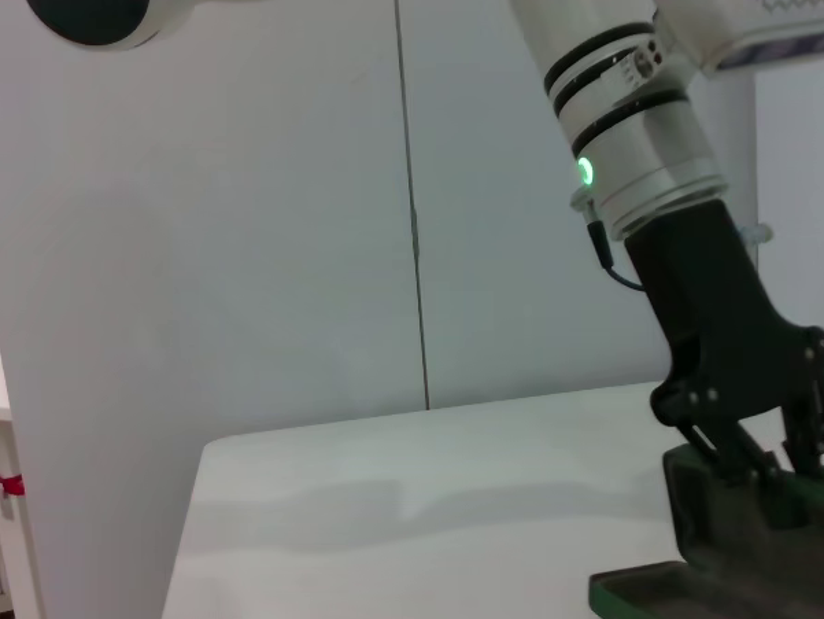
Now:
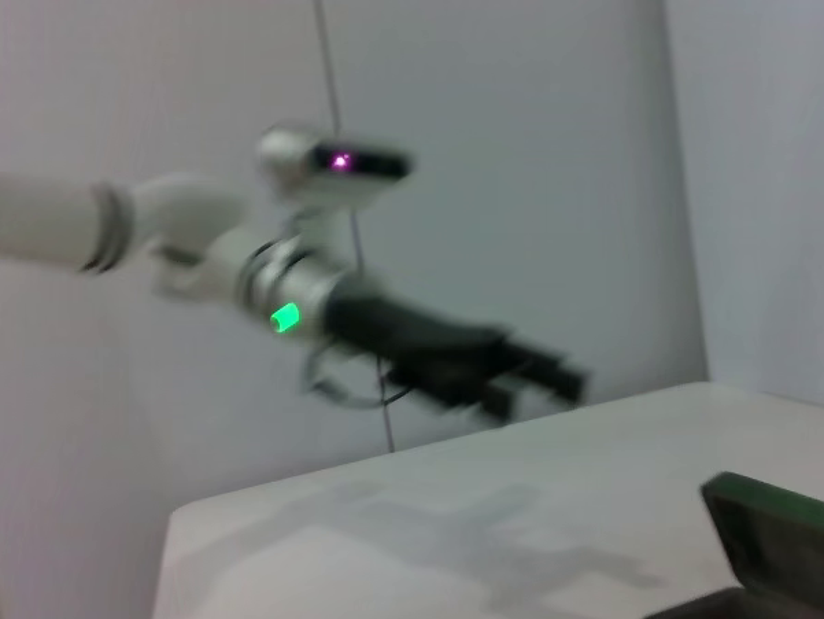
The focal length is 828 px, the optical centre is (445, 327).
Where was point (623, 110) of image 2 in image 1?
[701, 82]
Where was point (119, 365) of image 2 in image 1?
[167, 296]
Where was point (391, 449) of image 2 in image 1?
[427, 406]
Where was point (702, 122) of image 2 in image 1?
[784, 103]
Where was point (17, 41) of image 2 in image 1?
out of view
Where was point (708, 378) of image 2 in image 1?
hidden
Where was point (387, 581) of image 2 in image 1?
[415, 536]
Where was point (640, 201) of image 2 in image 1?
hidden
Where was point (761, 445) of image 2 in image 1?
hidden
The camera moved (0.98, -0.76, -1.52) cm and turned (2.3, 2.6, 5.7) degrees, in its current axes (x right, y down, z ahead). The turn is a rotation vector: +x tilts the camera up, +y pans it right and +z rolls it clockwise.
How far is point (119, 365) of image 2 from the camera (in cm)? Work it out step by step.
Match in image 1: (167, 296)
Lens distortion: small
Without the rotation = (167, 296) rotated by (-2.3, -2.6, -5.7) degrees = (124, 359)
Shift in y = 359 - 365 = -6 px, too small to triangulate
Depth by eye ≈ 82.2 cm
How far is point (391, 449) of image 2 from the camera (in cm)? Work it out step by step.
Match in image 1: (427, 406)
Lens distortion: small
Without the rotation = (427, 406) rotated by (-2.3, -2.6, -5.7) degrees = (399, 443)
Shift in x = 399 - 391 = 8 px, too small to triangulate
Depth by eye ≈ 91.8 cm
